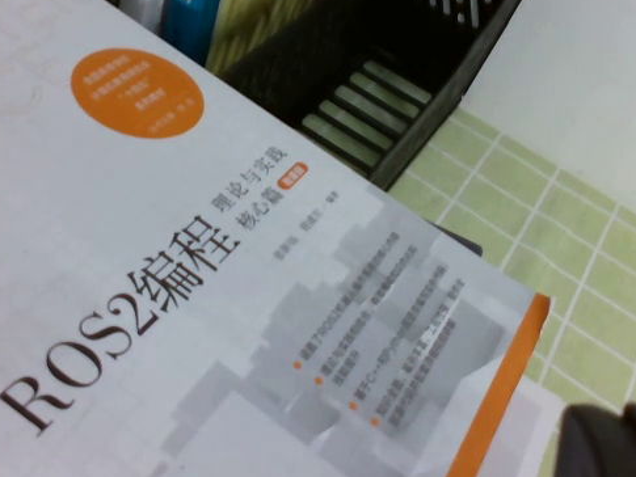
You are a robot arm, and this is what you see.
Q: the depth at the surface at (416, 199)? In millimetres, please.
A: Around 481mm.
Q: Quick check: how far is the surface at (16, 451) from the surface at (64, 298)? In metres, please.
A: Around 0.050m.
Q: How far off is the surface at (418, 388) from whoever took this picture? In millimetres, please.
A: Around 255mm.
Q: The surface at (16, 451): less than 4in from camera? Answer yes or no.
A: No.
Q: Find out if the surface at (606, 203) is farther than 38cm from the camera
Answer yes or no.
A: Yes.
